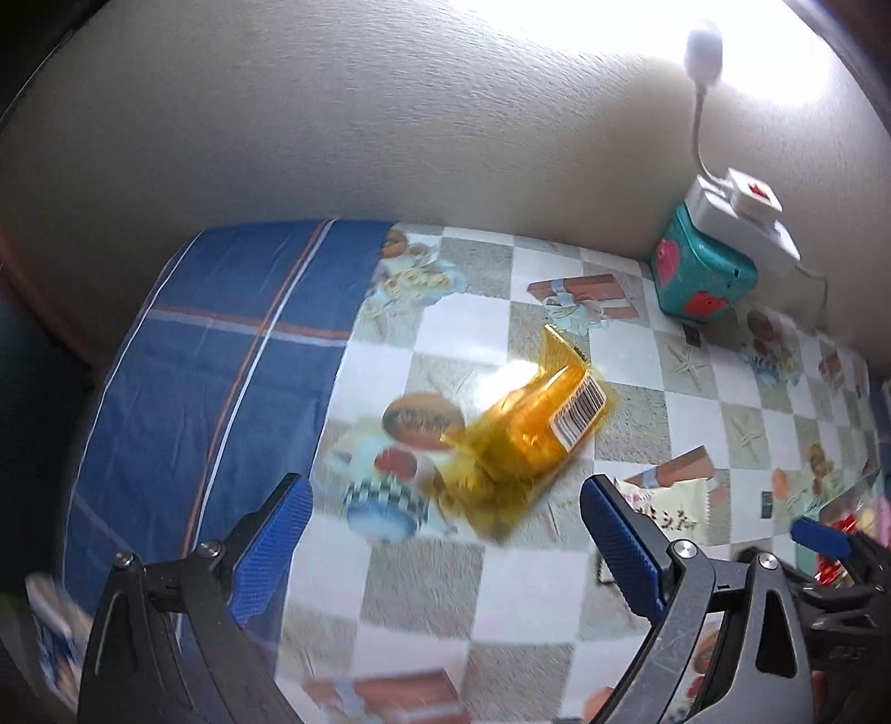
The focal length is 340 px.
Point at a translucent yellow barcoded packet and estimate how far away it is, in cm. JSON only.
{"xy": [512, 451], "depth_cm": 17.3}
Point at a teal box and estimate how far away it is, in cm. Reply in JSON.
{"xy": [700, 275], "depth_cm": 21.0}
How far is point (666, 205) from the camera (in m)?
0.23
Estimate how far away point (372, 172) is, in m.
0.27
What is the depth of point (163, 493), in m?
0.19
